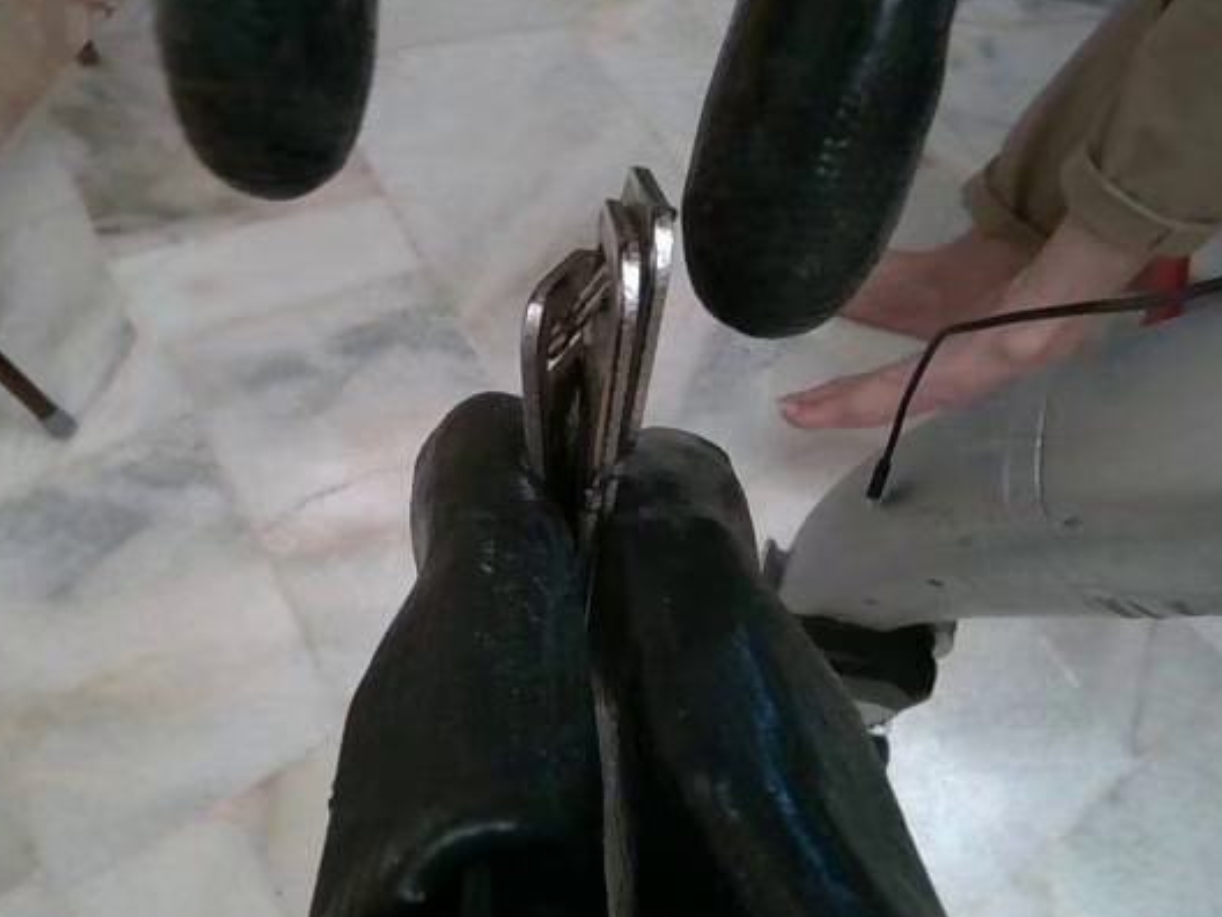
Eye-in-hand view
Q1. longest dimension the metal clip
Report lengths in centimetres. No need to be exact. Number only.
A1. 3

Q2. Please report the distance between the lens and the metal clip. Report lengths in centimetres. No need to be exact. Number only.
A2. 8

